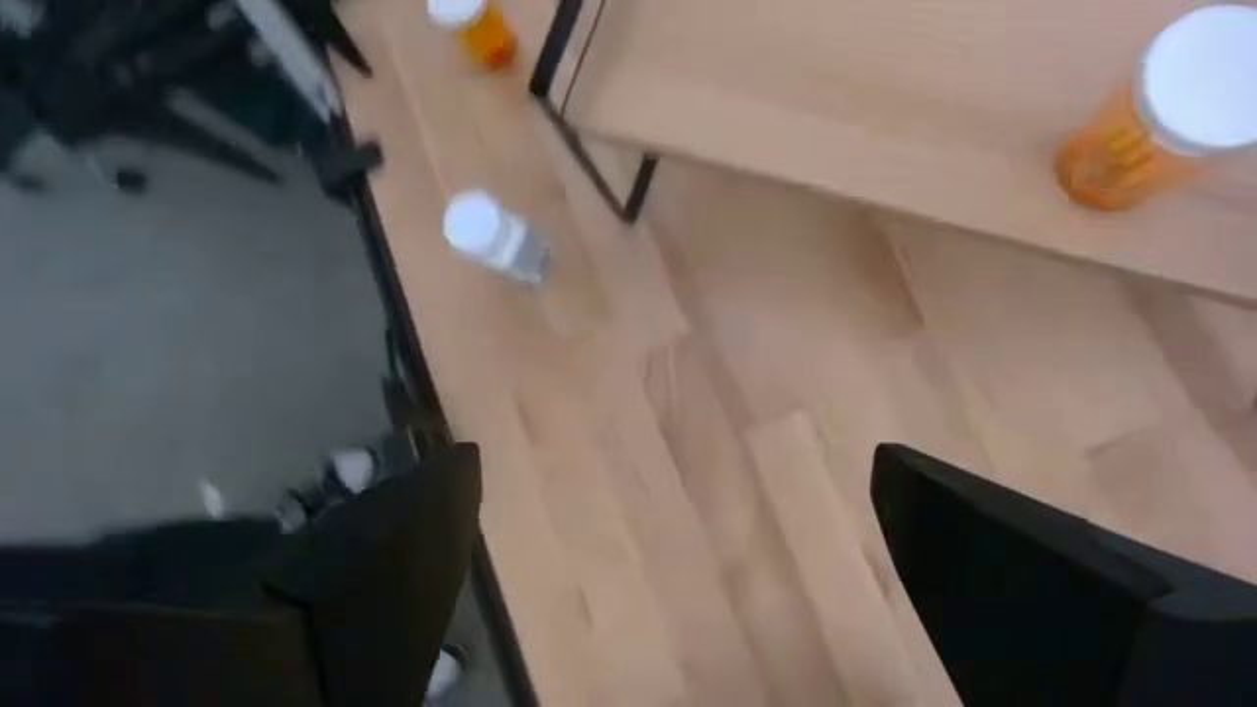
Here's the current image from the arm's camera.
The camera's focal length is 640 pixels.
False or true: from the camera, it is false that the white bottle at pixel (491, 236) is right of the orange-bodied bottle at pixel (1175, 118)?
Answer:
True
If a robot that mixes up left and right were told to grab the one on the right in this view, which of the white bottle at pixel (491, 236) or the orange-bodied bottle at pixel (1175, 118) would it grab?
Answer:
The white bottle
